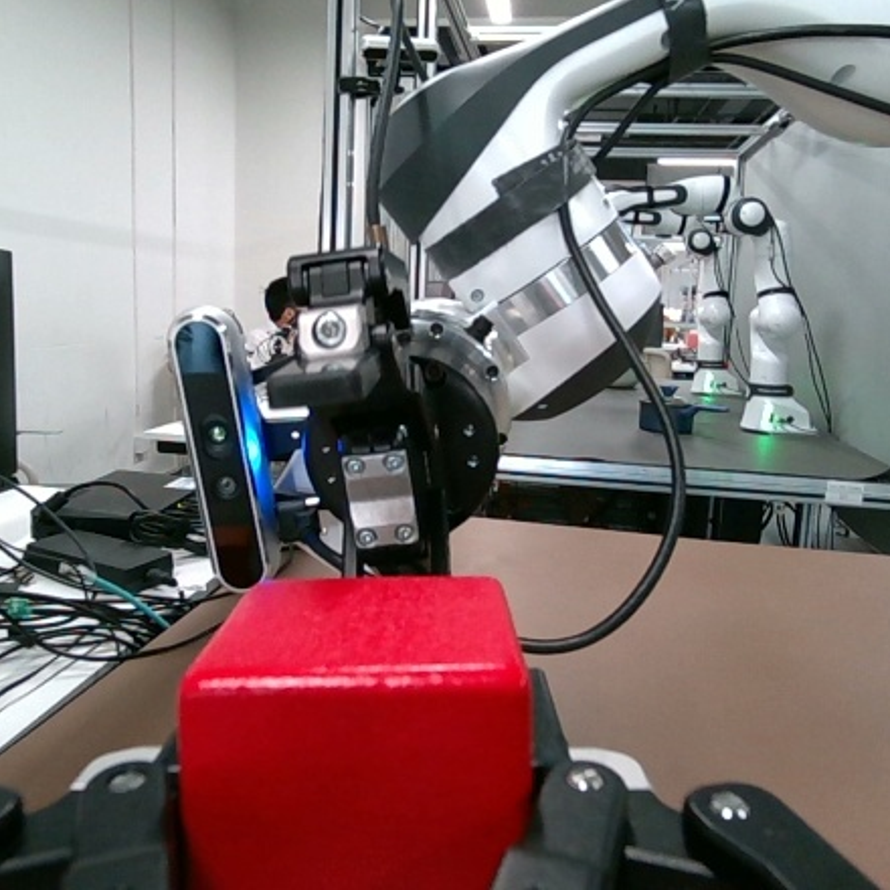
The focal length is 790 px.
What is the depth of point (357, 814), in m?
0.105
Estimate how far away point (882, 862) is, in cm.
52.6
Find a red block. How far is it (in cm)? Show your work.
Location: (359, 708)
Edges: (181, 733), (530, 733)
Span in the image = 530 - 181 = 349 px
Physical span ≈ 4.8 cm
Distance = focal length · physical span / span in the image = 790 · 4.8 / 349 = 10.9 cm
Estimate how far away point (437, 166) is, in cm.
40.6
